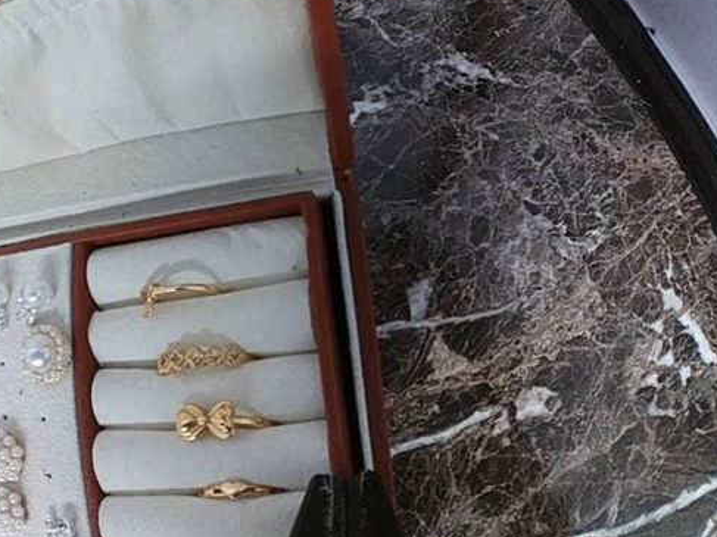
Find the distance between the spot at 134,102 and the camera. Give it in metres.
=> 0.103 m
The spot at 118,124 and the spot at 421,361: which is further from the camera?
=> the spot at 421,361
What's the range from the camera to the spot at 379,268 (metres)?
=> 0.176 m
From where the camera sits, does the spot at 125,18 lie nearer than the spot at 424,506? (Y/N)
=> Y
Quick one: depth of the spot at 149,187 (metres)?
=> 0.111 m
